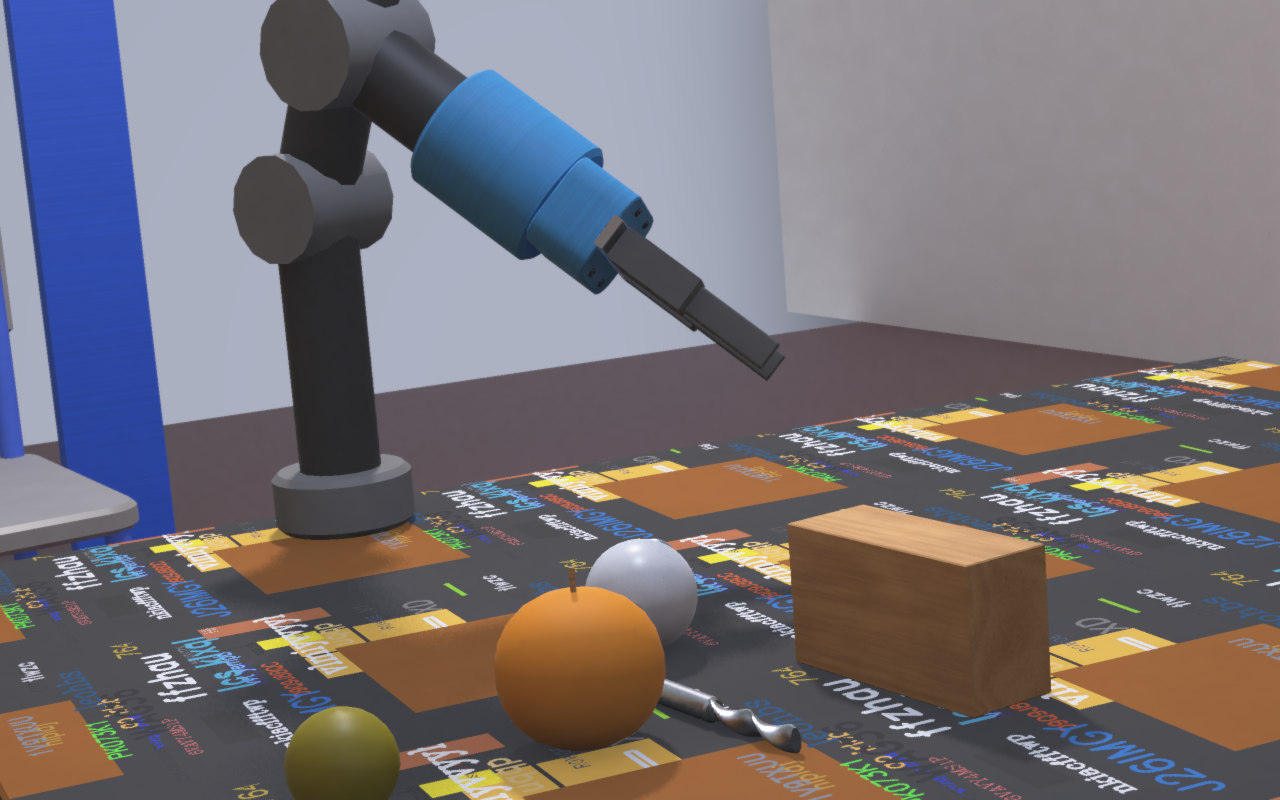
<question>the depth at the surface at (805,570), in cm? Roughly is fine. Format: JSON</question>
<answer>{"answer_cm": 94}</answer>
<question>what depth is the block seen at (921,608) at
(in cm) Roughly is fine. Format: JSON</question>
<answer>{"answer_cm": 88}</answer>
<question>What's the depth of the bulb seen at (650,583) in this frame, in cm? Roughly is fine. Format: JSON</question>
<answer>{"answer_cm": 96}</answer>
